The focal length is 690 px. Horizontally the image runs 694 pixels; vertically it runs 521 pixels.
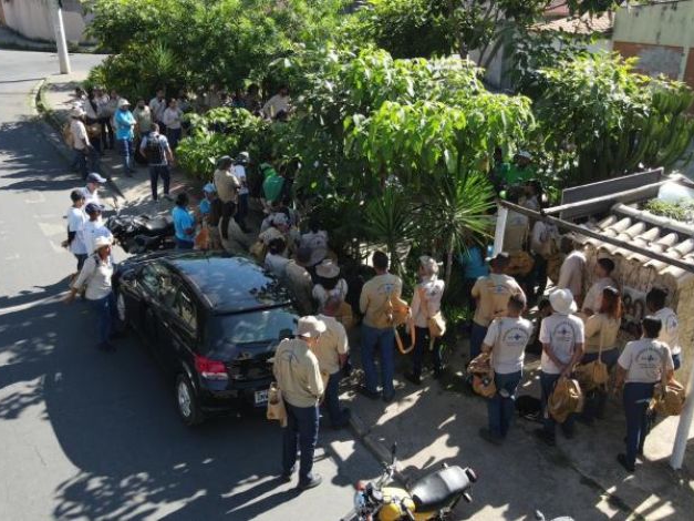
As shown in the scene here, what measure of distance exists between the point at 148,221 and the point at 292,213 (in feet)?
8.75

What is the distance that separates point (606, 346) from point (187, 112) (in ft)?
40.0

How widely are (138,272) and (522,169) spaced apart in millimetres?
5724

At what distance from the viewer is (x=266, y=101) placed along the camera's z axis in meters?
18.0

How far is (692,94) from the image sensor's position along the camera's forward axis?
34.8ft

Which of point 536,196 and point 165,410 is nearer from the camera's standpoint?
point 165,410

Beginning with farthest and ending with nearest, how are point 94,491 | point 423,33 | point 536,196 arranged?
1. point 423,33
2. point 536,196
3. point 94,491

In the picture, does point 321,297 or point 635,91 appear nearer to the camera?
point 321,297

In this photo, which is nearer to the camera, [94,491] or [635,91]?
[94,491]

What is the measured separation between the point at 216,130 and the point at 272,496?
961cm

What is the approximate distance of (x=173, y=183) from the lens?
15318 mm

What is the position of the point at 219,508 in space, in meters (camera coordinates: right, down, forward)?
(-1.15, 2.23, 6.16)

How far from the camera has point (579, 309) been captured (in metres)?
8.21

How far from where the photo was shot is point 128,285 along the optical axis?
343 inches

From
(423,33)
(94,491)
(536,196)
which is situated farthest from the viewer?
(423,33)

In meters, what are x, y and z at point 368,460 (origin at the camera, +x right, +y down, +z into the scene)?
(0.21, 2.02, 6.95)

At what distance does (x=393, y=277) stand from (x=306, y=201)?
12.0ft

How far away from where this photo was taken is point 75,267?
428 inches

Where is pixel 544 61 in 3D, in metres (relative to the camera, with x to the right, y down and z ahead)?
(3.20, -3.23, 11.32)

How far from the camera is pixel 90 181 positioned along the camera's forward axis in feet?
34.2

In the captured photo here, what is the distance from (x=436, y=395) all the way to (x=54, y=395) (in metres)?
4.37

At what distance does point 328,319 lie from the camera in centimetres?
670

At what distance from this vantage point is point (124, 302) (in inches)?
349
